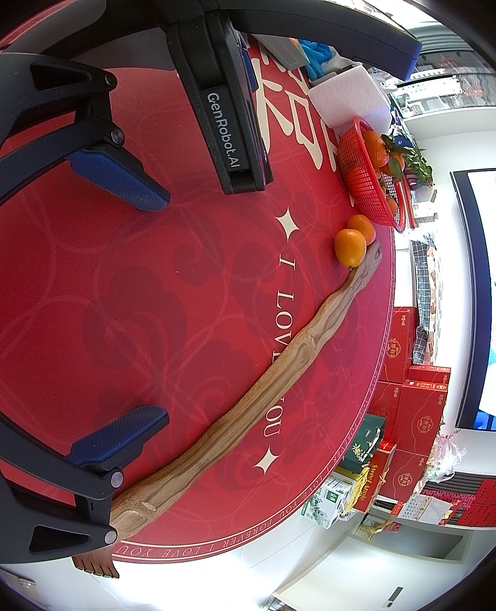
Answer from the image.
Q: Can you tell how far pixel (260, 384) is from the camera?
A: Approximately 147 mm.
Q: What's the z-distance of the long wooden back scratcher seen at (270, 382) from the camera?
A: I'd say 150 mm.
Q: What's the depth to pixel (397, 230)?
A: 231 mm or so.
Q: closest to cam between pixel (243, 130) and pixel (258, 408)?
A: Pixel (243, 130) is the nearer one.
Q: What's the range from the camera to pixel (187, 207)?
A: 123 mm or so.
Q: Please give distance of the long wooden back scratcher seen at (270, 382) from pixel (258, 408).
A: Roughly 19 mm.
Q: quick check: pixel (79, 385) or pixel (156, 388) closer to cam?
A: That's pixel (79, 385).
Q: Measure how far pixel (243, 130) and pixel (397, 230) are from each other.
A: 253 mm or so.
